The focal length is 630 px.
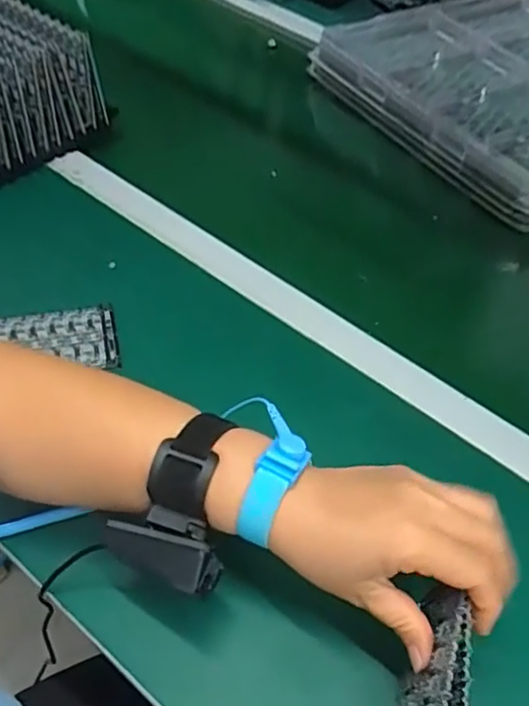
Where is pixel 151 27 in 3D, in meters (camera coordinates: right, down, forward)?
(-0.181, -0.509, 1.242)

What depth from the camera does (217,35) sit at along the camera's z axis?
1206mm

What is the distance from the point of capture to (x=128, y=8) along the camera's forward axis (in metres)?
1.224

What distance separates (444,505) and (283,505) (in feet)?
0.282

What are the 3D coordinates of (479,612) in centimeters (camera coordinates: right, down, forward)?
(11.4, 13.7, 29.9)

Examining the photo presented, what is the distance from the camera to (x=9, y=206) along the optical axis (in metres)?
0.704

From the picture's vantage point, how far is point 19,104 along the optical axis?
0.709 meters

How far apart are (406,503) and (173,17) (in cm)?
110.4

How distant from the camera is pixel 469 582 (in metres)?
0.293

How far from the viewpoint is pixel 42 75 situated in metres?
0.709

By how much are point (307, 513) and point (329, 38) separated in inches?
30.43

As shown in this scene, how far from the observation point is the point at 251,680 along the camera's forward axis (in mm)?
356

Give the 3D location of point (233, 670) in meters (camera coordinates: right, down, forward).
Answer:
(-0.020, 0.203, 0.361)

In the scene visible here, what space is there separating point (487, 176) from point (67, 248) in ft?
1.421

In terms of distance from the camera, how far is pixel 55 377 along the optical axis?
37.3 cm

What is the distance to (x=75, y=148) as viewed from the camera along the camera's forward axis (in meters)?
0.776
